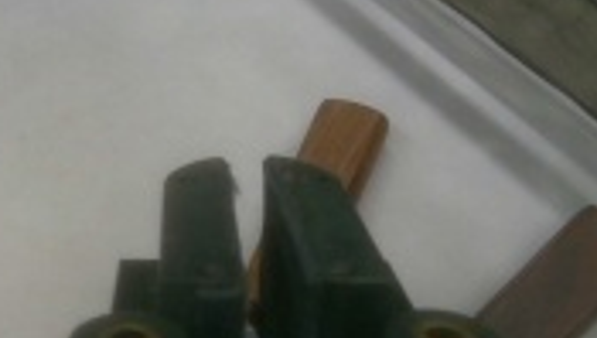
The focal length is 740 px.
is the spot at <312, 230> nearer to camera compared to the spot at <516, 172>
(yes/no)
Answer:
Yes.
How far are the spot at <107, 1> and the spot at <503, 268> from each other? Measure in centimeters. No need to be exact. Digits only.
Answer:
12
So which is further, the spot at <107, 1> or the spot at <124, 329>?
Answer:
spot at <107, 1>
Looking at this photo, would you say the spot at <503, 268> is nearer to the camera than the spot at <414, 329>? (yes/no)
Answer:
No.
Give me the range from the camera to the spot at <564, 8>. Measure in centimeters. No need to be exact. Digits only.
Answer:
17
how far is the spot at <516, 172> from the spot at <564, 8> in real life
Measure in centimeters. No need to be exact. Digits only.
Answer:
4
